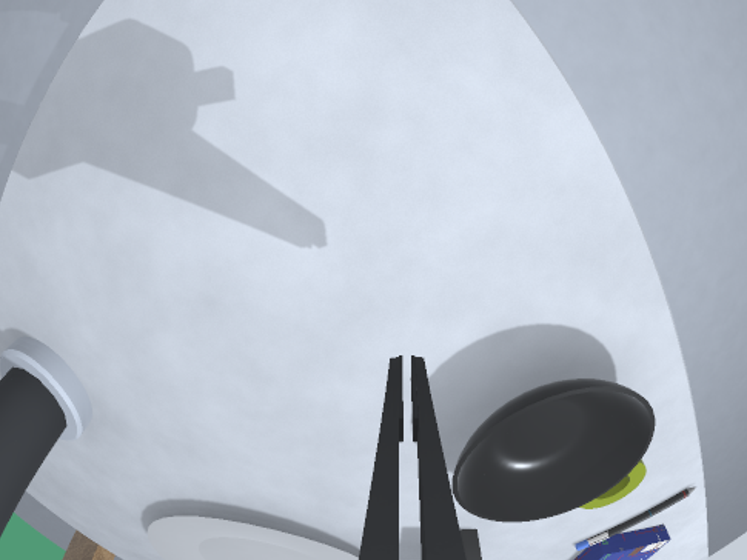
Input: From the wrist camera view, is the bowl at <552, 450> on the gripper's left side?
A. No B. Yes
Output: A
Input: Depth reading at the bowl at <552, 450>?
A. 9.2 inches B. 6.0 inches
Output: A
Input: What is the distance between the camera and the pen?
A. 12.1 inches B. 4.7 inches C. 7.5 inches D. 2.9 inches
Output: A
Input: What is the two-direction offset between the gripper axis and the pen?
A. 9.7 inches right, 10.6 inches up B. 9.7 inches left, 10.6 inches down C. 9.7 inches right, 10.6 inches down D. 9.7 inches left, 10.6 inches up
Output: C
Input: Tell me if the tool tip is pointed at the point at <253, 383> with no more than 2 inches of miss.
A. No B. Yes
Output: A
Input: Euclidean distance, fingertips → the point at <525, 150>?
A. 2.3 inches B. 6.9 inches C. 1.3 inches D. 4.0 inches
Output: D
